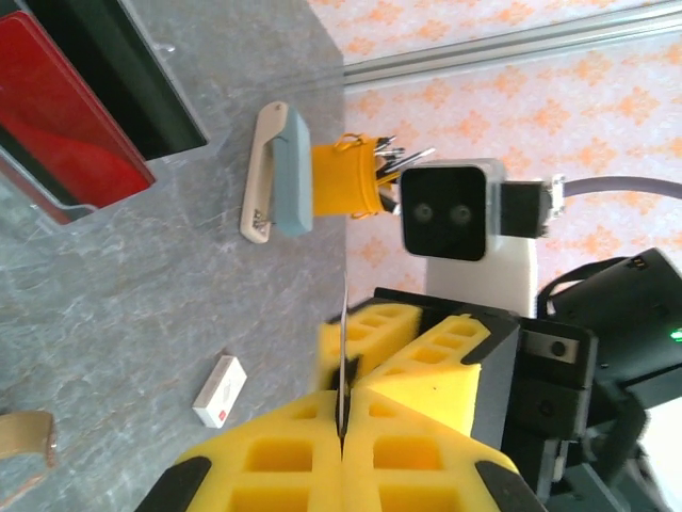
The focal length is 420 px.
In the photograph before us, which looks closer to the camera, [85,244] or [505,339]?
[505,339]

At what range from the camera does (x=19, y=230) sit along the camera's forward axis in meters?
0.222

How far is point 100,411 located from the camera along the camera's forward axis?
0.266m

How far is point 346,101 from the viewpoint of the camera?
31.97 inches

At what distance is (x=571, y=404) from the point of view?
0.156 meters

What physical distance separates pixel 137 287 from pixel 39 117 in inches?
5.71

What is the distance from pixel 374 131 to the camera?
78.8cm

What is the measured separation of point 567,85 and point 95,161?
0.730 meters

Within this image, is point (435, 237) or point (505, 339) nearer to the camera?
point (505, 339)

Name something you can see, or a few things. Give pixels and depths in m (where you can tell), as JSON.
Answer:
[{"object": "clear tray", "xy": [48, 204]}, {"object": "red card", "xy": [64, 118], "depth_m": 0.182}]

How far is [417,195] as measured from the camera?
0.189 meters

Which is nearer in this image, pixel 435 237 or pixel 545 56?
pixel 435 237

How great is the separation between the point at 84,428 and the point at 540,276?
2.114 feet

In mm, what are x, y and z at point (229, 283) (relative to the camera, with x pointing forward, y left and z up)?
(403, 102, -25)

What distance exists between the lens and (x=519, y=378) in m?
0.170

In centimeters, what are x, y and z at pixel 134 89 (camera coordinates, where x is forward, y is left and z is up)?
(19.4, 9.4, 7.8)

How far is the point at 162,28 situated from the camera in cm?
32.7

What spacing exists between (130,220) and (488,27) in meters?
0.653
